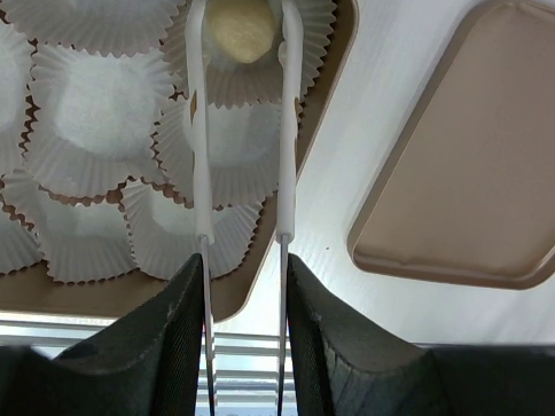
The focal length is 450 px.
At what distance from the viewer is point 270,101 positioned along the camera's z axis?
0.201m

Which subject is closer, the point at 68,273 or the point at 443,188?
the point at 68,273

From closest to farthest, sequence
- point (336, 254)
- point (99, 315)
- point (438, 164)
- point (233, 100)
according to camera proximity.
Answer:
point (233, 100)
point (99, 315)
point (438, 164)
point (336, 254)

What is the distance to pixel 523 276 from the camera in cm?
38.3

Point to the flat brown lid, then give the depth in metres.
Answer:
(503, 150), 0.297 metres

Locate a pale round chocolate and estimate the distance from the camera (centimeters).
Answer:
[240, 28], 19.5 centimeters

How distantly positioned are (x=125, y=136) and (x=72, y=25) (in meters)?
0.063

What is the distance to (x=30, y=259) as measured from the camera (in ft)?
0.771

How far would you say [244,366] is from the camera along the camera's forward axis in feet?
1.213

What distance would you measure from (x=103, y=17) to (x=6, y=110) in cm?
6.8

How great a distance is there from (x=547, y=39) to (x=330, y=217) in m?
0.159

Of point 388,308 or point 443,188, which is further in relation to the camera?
point 388,308

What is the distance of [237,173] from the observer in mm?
240

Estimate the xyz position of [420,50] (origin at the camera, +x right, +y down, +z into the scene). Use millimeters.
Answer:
(76, -84, 243)

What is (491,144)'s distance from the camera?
0.292m

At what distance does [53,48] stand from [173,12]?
0.177 ft

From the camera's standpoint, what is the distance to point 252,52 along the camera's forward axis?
20.2 centimetres

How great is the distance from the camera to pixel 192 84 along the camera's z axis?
0.149m

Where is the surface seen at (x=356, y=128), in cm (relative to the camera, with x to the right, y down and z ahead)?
(4.5, -4.6, 26.3)
